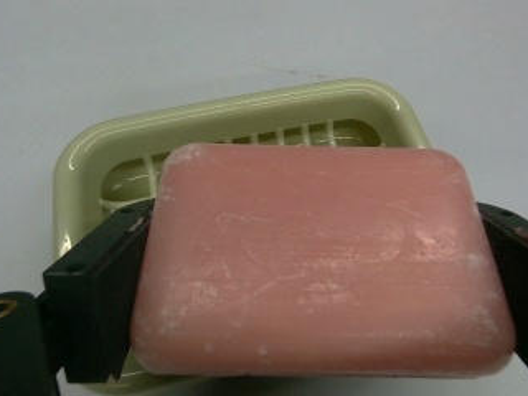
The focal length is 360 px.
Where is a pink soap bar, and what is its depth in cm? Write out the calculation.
Position in the image: (319, 274)
Endpoints: (146, 258), (494, 262)
Size in pixels = sqrt((494 - 146)^2 + (262 - 258)^2) = 348 px
Actual size: about 6.8 cm
Depth = focal length * actual size / size in pixels = 360 * 6.8 / 348 = 7.0 cm
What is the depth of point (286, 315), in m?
0.062
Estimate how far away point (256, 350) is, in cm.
6.1
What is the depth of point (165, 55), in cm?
17.5
